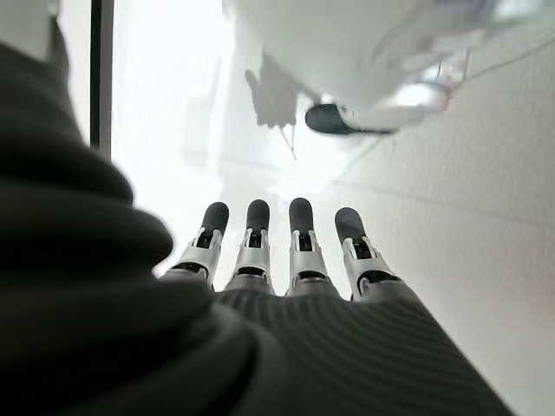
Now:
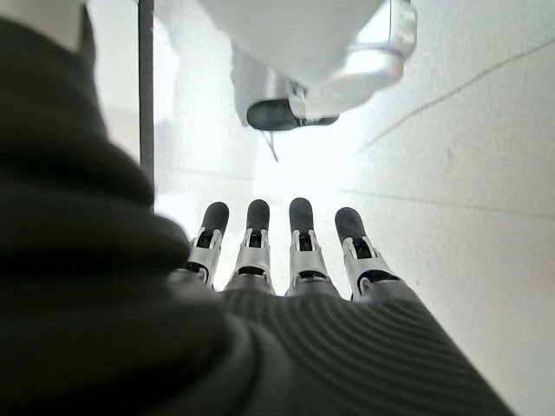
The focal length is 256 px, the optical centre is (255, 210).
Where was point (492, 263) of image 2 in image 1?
[421, 253]
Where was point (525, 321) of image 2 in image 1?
[456, 316]
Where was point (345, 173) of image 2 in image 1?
[280, 154]
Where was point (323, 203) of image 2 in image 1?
[259, 183]
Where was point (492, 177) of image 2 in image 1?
[420, 166]
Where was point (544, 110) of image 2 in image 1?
[475, 100]
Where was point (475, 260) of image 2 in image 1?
[404, 249]
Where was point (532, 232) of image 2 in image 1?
[460, 224]
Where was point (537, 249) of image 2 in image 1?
[466, 242]
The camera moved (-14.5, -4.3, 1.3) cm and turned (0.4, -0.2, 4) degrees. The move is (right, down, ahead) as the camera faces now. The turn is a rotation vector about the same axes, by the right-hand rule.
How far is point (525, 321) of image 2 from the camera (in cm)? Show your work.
In image 1: (456, 316)
Lens distortion: too large to triangulate
Depth ≈ 58.1 cm
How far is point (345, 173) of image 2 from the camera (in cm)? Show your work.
In image 1: (280, 154)
Lens distortion: small
Corrected for the turn = (280, 154) rotated by (-0.4, 0.2, -4) degrees = (277, 154)
Disparity in x = 277 - 345 = -68 px
Pixels from centre = 277 - 255 = 22 px
Depth = (focal length * move right - pixels from centre * move ahead) / disparity = (256 * (-14.5) - 22 * 1.3) / (-68) = (-3712 - 28.6) / (-68) = -3740.6 / (-68) = 55.0 cm
